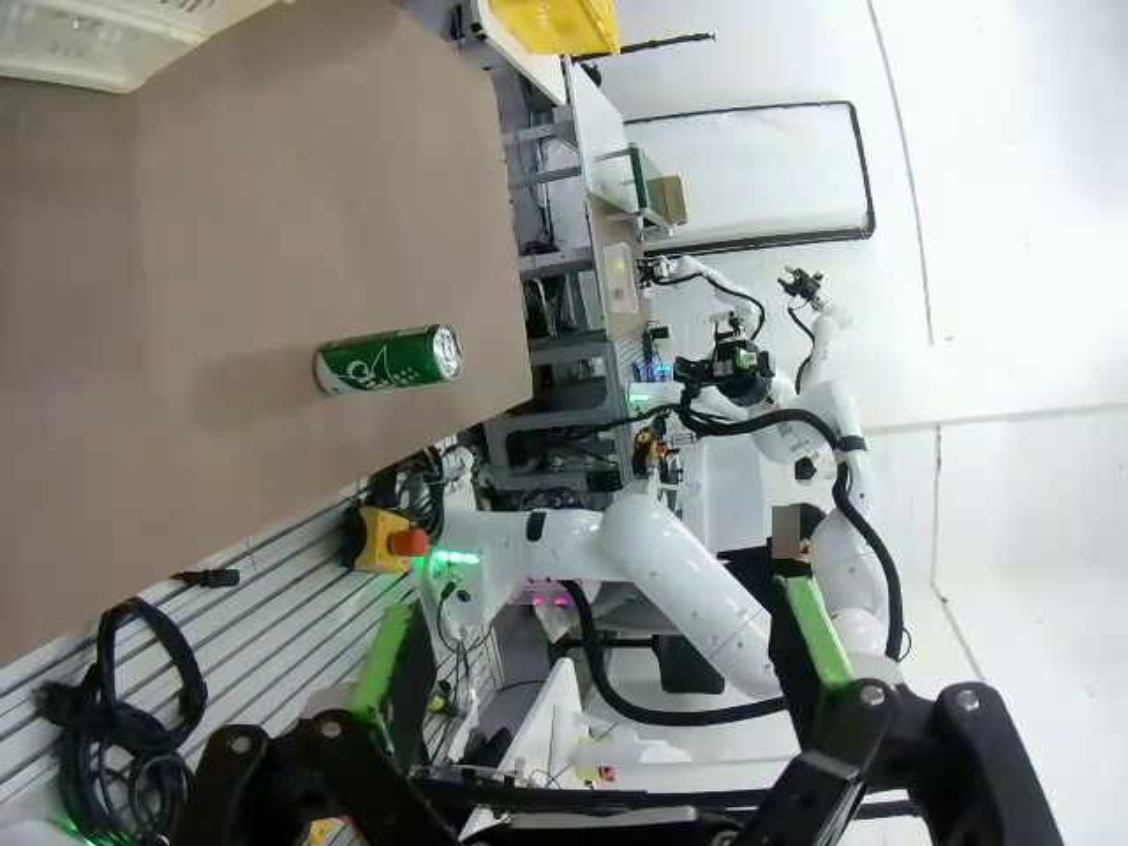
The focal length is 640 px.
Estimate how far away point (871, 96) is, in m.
3.53
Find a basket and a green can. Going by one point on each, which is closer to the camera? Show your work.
Basket: pixel (570, 27), depth ≈ 126.4 cm
Green can: pixel (425, 353), depth ≈ 53.1 cm
Depths: 53.1 < 126.4
Answer: green can
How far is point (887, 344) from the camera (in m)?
3.86
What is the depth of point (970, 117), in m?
3.33
